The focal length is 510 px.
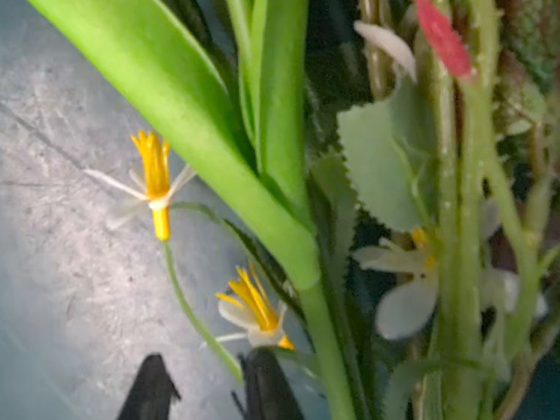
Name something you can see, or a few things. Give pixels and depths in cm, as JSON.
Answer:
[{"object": "small white bloom", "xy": [155, 185], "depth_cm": 13.9}]

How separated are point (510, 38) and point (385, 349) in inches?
2.63

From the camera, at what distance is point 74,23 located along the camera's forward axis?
0.279 feet

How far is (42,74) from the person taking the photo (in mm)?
138

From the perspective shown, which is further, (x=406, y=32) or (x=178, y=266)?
(x=178, y=266)

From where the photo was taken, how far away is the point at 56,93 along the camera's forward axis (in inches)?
5.50

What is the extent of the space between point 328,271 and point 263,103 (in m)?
0.037

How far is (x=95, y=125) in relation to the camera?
0.467 ft

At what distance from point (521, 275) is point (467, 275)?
1.1 centimetres

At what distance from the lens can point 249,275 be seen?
0.503 feet

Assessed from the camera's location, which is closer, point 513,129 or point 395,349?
point 513,129

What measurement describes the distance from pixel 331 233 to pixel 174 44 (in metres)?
0.049

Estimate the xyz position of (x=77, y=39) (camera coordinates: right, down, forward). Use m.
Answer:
(-0.038, -0.030, 0.087)

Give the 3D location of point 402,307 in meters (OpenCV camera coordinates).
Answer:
(0.025, 0.018, 0.120)

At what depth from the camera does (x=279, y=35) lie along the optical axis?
9.2cm

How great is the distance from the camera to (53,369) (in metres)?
0.162

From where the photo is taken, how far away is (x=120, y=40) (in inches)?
3.41

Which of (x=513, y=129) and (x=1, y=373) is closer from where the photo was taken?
(x=513, y=129)
